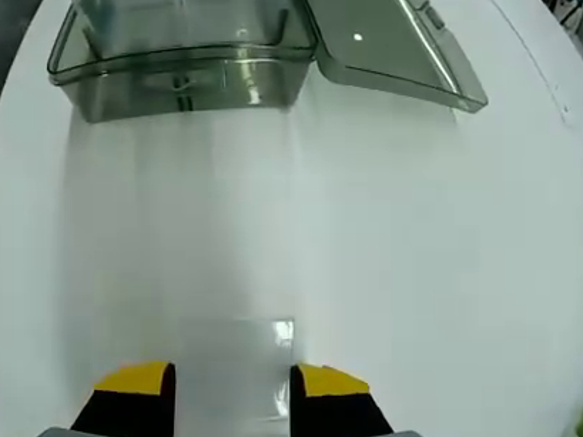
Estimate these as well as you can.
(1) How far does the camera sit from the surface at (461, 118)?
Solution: 18.2 centimeters
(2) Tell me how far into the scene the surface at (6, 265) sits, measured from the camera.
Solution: 9.9 centimeters
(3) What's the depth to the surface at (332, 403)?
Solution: 7.4 centimeters
